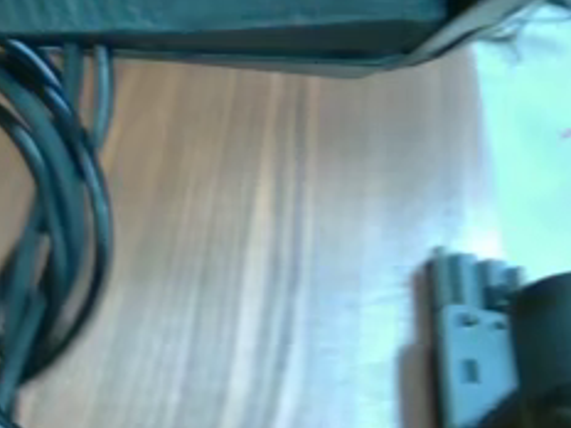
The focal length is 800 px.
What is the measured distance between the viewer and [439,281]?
538 millimetres

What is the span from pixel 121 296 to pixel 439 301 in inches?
7.89

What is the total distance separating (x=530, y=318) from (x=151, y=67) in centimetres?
36.4

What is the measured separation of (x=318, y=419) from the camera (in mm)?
471

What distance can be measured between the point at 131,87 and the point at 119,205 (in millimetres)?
117

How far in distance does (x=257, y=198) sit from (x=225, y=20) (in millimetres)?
428

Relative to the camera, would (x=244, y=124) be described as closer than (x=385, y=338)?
No

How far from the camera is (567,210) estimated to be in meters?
1.73

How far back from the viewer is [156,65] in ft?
2.02

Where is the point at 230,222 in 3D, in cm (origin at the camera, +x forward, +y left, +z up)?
(54.1, 3.9, -0.5)

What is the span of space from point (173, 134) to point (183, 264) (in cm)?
11.4

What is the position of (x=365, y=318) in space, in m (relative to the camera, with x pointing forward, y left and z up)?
(0.524, -0.048, -0.065)

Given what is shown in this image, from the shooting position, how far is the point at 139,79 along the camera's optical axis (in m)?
0.60

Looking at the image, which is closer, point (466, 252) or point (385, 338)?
point (385, 338)

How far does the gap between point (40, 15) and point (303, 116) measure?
0.49 metres

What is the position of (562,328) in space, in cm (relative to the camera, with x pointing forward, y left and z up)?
(35.2, -11.2, -4.6)

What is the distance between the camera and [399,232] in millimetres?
579

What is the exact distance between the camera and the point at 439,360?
505 millimetres

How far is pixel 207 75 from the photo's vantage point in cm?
62.7

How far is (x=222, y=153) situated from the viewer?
22.75 inches
